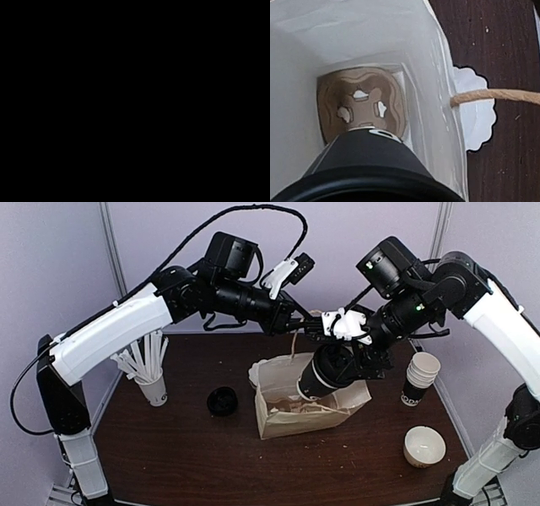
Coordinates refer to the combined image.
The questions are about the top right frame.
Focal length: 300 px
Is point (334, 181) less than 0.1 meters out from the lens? Yes
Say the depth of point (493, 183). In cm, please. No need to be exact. 53 centimeters
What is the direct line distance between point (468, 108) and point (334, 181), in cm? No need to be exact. 45 centimeters
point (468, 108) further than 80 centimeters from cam No
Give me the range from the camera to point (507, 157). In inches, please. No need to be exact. 22 inches
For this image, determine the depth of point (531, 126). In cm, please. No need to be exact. 61 centimeters
